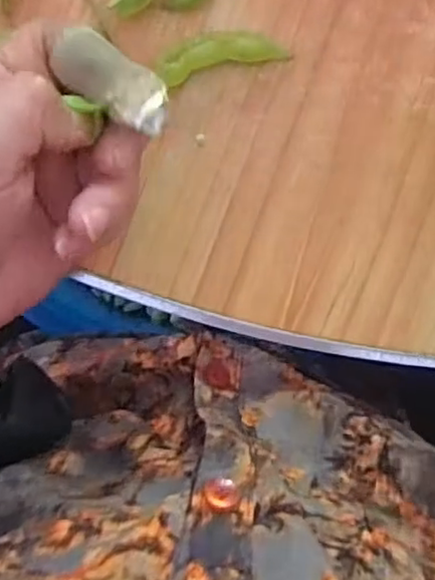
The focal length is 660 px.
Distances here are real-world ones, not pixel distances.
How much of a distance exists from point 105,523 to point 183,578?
0.04m

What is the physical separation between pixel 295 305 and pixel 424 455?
83 mm

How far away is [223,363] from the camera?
0.33 m

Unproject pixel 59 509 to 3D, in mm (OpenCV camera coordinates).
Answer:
(-53, 75, 250)

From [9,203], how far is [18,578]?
118mm

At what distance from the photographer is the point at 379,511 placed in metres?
0.27

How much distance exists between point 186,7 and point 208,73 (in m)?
0.03

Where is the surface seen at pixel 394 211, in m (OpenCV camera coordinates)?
(0.080, -0.036, 0.285)

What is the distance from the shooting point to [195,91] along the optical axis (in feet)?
0.93

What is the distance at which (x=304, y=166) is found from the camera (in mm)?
285

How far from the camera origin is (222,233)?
0.29 meters

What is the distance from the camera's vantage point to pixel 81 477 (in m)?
0.28

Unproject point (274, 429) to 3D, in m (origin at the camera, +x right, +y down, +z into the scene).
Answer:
(0.027, 0.061, 0.299)

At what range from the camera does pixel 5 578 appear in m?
0.23

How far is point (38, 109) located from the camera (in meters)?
0.22

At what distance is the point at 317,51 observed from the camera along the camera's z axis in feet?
0.91
